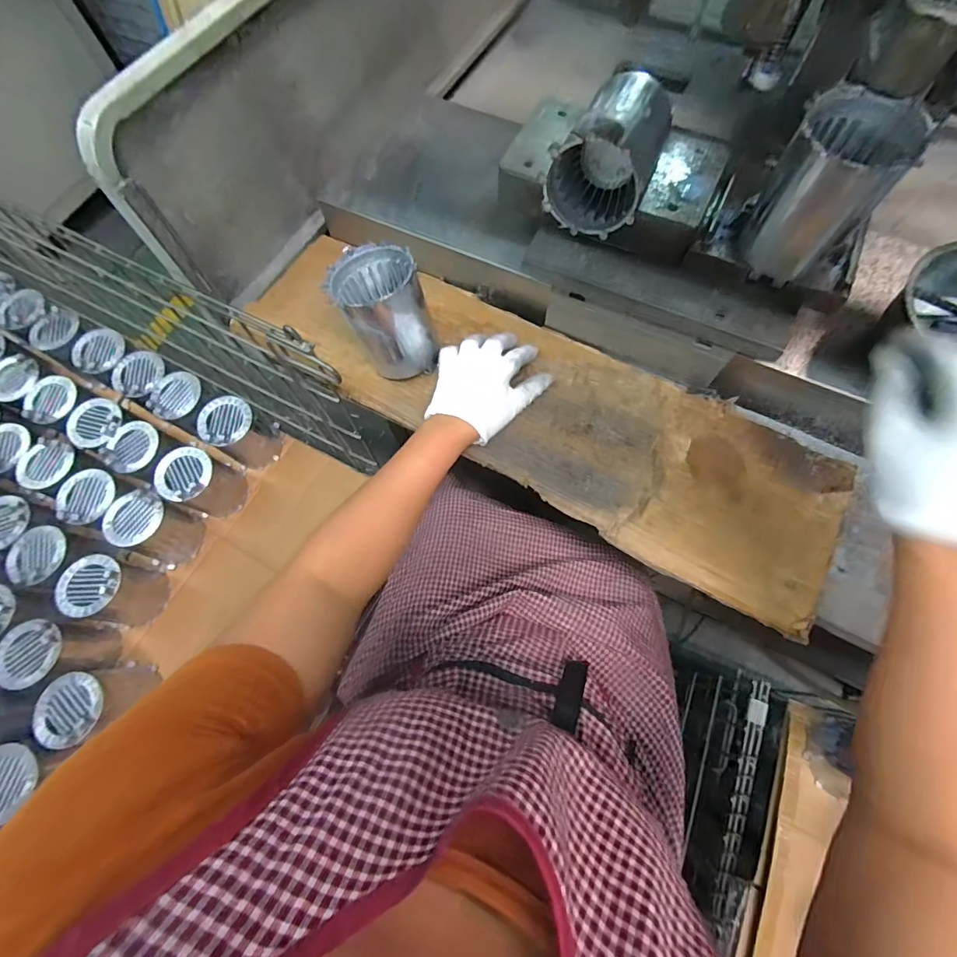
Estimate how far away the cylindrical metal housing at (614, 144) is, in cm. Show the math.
Edges: (645, 71), (571, 234)
Actual size ≈ 18.0 cm
Size in pixels = √((645 − 571)² + (234 − 71)²) = 179 px
Focal length ≈ 450 px
Depth = focal length × actual size / size in pixels = 450 × 18.0 / 179 = 45.3 cm
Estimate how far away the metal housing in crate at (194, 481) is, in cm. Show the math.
Edges: (157, 463), (243, 505)
Actual size ≈ 16.2 cm
Size in pixels = √((243 − 157)² + (505 − 463)²) = 96 px
Depth = focal length × actual size / size in pixels = 450 × 16.2 / 96 = 75.9 cm
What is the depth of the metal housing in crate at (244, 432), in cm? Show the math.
Edges: (200, 409), (279, 455)
Actual size ≈ 15.9 cm
Size in pixels = √((279 − 200)² + (455 − 409)²) = 91 px
Depth = focal length × actual size / size in pixels = 450 × 15.9 / 91 = 78.6 cm
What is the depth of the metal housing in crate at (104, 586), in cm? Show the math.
Edges: (54, 585), (168, 599)
Actual size ≈ 17.5 cm
Size in pixels = √((168 − 54)² + (599 − 585)²) = 115 px
Depth = focal length × actual size / size in pixels = 450 × 17.5 / 115 = 68.5 cm
